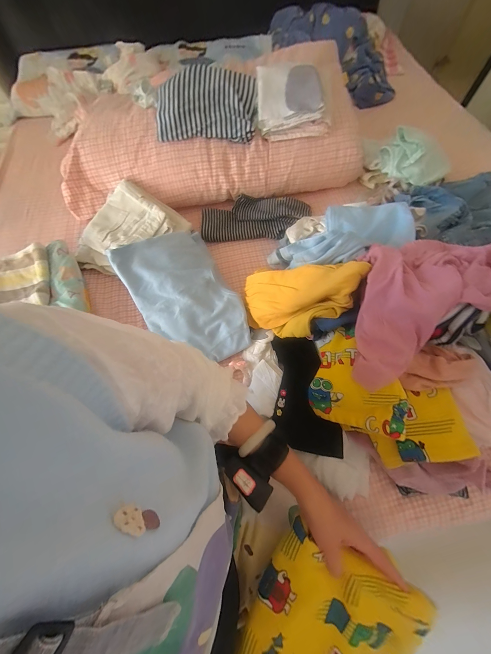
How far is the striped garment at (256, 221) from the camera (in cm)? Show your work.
Endpoints: (201, 219), (311, 213)
True span ≈ 32.7 cm
Span in the image = sqrt((311 - 201)^2 + (219 - 213)^2) = 110 px
Focal length ≈ 240 px
Depth = focal length * true span / span in the image = 240 * 32.7 / 110 = 71.3 cm
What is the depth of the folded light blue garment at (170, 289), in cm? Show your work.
Endpoints: (148, 238), (220, 362)
True span ≈ 33.6 cm
Span in the image = sqrt((220 - 148)^2 + (362 - 238)^2) = 143 px
Depth = focal length * true span / span in the image = 240 * 33.6 / 143 = 56.4 cm
